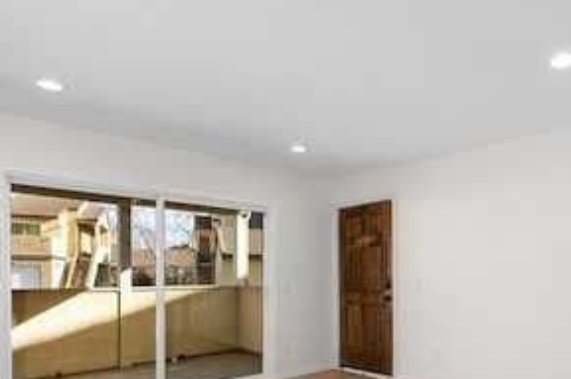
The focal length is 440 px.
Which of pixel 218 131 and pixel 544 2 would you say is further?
pixel 218 131

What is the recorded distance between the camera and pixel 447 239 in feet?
14.1

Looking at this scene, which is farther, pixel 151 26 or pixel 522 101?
pixel 522 101

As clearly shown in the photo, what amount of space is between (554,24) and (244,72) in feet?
5.60

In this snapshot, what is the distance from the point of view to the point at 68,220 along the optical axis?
4.69 metres

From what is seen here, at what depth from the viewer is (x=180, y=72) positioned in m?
2.98

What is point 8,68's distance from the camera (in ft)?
10.1

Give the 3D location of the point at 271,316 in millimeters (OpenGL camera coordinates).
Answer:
(-113, -1523, -5094)

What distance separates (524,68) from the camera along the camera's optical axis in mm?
2583

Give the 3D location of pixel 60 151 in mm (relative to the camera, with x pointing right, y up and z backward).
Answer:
(-1748, 233, -4121)

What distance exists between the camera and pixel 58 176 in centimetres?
407

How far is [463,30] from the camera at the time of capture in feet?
7.45

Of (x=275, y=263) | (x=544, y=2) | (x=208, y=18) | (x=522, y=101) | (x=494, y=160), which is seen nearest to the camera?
(x=544, y=2)

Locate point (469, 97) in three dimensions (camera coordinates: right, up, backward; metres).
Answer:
(1.30, 0.61, -3.06)

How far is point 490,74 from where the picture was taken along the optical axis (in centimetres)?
269

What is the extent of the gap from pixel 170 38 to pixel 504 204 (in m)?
3.00

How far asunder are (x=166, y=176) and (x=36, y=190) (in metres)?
1.04

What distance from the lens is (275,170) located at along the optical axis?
542cm

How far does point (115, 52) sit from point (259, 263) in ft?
10.3

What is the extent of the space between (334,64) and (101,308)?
4217 mm

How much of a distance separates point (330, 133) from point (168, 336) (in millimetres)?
3531

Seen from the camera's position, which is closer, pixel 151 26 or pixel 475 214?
pixel 151 26

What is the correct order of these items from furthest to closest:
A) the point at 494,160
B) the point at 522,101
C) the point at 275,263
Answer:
1. the point at 275,263
2. the point at 494,160
3. the point at 522,101
